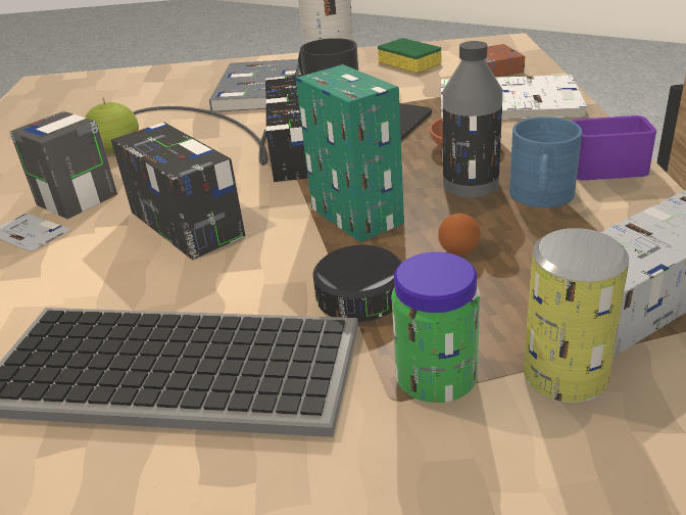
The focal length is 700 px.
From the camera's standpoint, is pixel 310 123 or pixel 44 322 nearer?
pixel 44 322

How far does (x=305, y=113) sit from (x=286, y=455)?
1.239 ft

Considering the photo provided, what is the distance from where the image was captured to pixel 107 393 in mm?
561

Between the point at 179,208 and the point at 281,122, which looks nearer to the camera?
the point at 179,208

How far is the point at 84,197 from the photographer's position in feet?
2.814

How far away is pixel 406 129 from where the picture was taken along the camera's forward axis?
3.200 feet

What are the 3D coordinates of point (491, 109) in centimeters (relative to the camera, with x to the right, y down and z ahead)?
(16.3, -16.2, 76.0)

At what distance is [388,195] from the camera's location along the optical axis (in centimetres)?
74.3

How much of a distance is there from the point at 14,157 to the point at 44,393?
1.850 ft

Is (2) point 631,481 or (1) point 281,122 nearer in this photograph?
(2) point 631,481

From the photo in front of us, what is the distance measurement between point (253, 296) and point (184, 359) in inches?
4.55

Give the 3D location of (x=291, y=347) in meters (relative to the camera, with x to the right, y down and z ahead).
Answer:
(-0.043, 0.076, 0.588)

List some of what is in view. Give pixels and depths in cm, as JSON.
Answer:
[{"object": "ball", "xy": [458, 234], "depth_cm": 68.6}, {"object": "sponge", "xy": [409, 55], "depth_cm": 118.9}, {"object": "box", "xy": [180, 188], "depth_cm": 70.6}, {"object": "card", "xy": [29, 232], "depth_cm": 82.8}]

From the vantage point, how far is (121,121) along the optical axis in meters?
0.968

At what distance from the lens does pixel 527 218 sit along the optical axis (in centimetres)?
76.4

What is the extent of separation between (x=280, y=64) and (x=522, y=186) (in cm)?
60.1

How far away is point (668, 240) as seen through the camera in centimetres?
58.6

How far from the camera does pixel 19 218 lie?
86.0 centimetres
